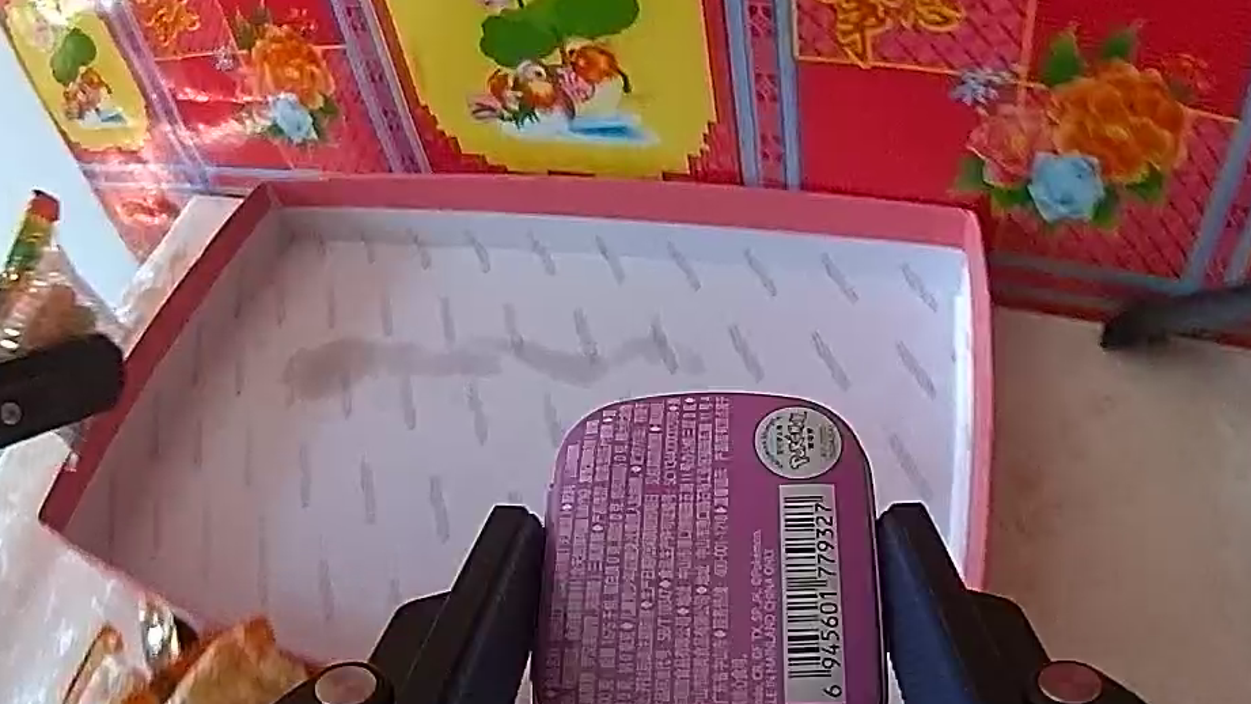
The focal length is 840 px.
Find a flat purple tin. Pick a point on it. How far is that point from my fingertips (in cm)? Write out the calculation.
Where the fingertips would meet: pixel (721, 535), depth ≈ 12.9 cm
Flat purple tin: pixel (713, 594), depth ≈ 10.3 cm
Ahead = object depth - fingertip depth = 10.3 - 12.9 = -2.6 cm
Right of the fingertips ≈ -0.1 cm
Down from the fingertips ≈ 0.1 cm
Straight-line distance = √(ahead² + right² + down²) = √((-2.6)² + (-0.1)² + 0.1²) = 2.6 cm
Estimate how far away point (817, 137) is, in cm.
24.5
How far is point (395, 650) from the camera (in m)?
0.081
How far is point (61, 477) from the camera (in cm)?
20.9
